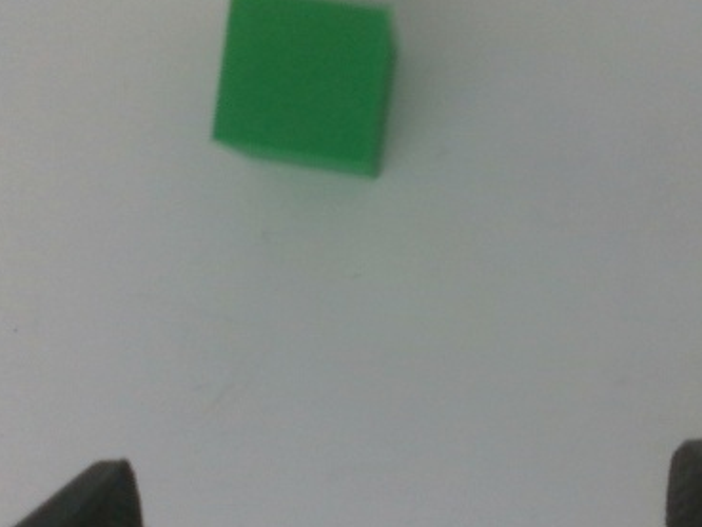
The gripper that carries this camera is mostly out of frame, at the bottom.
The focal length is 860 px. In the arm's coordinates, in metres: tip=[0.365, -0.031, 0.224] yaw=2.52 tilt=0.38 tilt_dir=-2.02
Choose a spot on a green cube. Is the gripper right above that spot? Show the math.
Green cube: pixel (305, 77)
Going straight down, the gripper lands at: (440, 374)
Gap right in the image ≈ -0.037 m
Gap up in the image ≈ 0.098 m
Image right, in the arm's axes = (cos(yaw), sin(yaw)) = (cos(2.52), sin(2.52)) = (-0.813, 0.582)
Image up, in the arm's axes = (-sin(yaw), cos(yaw)) = (-0.582, -0.813)
Move = gap right · image right + gap up · image up = -0.037 · (-0.813, 0.582) + 0.098 · (-0.582, -0.813) = (-0.027, -0.101) m
Goal = tip + move = (0.365, -0.031) + (-0.027, -0.101) = (0.338, -0.132) m
Length of the move = √((-0.027)² + (-0.101)²) = 0.105 m
Lined up (within 0.02 m)? 0.105 ≥ 0.02, so no
